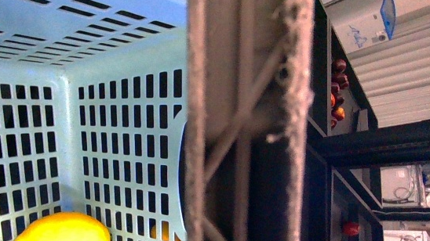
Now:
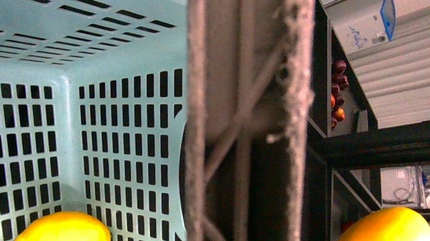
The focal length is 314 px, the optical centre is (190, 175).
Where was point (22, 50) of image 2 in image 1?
[21, 51]
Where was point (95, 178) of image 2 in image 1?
[94, 178]
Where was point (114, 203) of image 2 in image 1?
[114, 203]
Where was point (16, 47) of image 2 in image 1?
[16, 47]
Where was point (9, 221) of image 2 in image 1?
[8, 221]
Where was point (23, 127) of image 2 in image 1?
[22, 128]
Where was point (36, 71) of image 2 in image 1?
[35, 72]
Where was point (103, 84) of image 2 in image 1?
[102, 84]
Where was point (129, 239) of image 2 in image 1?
[129, 239]
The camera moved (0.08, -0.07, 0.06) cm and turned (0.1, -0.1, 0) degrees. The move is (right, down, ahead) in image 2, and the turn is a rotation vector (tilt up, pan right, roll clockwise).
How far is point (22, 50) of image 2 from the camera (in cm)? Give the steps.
Same point in image 1: (21, 51)
Lens distortion: small
Without the rotation = (21, 51) rotated by (-0.1, 0.1, 0) degrees = (22, 52)
Parallax in y = 52 − 50 = 2 px, too small to triangulate
Estimated depth ≈ 24.5 cm
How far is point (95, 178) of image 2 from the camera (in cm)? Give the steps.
Same point in image 1: (94, 178)
Lens distortion: small
Without the rotation = (94, 178) rotated by (-0.1, 0.1, 0) degrees = (95, 179)
Parallax in y = 179 − 178 = 1 px, too small to triangulate
Estimated depth ≈ 33.3 cm
